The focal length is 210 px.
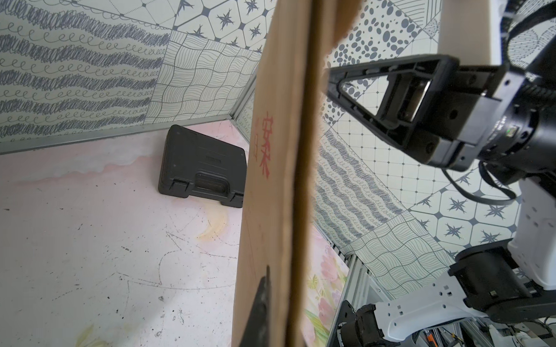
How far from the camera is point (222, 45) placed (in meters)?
0.602

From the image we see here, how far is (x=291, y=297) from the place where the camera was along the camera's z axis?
0.061m

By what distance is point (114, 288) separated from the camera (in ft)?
1.184

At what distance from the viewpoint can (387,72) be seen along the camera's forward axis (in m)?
0.158

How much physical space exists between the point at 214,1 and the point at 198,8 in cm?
4.4

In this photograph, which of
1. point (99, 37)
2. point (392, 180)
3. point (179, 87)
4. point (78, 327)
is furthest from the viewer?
point (392, 180)

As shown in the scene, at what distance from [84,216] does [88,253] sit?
6.8cm

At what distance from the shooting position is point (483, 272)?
35.0 centimetres

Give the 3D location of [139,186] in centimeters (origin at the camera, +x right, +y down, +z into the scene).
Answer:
(-31.9, 2.8, 48.6)

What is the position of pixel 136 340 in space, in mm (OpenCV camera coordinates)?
(-228, 251, 343)

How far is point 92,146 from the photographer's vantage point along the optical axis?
1.553 feet

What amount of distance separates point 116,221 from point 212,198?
8.01 inches

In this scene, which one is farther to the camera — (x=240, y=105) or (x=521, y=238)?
(x=240, y=105)

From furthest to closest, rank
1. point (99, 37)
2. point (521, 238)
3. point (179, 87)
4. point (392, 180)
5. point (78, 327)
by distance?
point (392, 180) → point (179, 87) → point (99, 37) → point (78, 327) → point (521, 238)

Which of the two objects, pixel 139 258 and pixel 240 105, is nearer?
pixel 139 258

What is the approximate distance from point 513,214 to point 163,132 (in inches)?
38.89

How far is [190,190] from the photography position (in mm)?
513

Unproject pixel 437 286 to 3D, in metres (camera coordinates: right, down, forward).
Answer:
(0.289, 0.193, 0.400)

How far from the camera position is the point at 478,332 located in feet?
3.352

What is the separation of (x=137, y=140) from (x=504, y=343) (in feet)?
5.563

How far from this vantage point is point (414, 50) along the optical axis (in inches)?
23.10

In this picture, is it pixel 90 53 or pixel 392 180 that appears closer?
pixel 90 53

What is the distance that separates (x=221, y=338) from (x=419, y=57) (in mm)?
504
